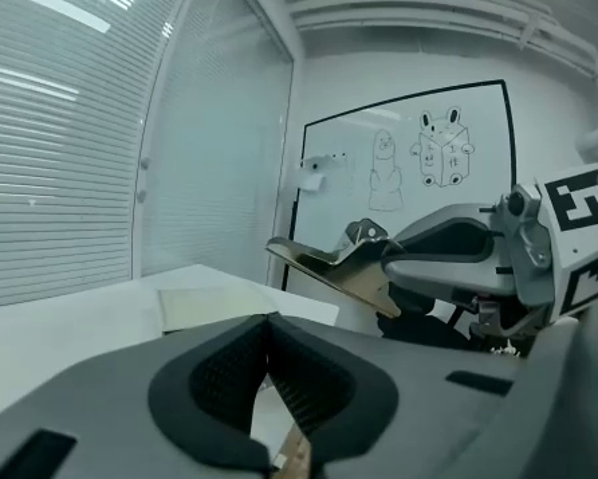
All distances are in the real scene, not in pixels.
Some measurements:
distance from point (101, 101) to point (150, 116) is roughly 0.17 m
In this image, the depth of point (307, 164) is roughly 1.36 m.
The depth of point (259, 128) is 1.13 m.
As the crow flies, point (259, 86) to point (165, 247) is 1.09 m.
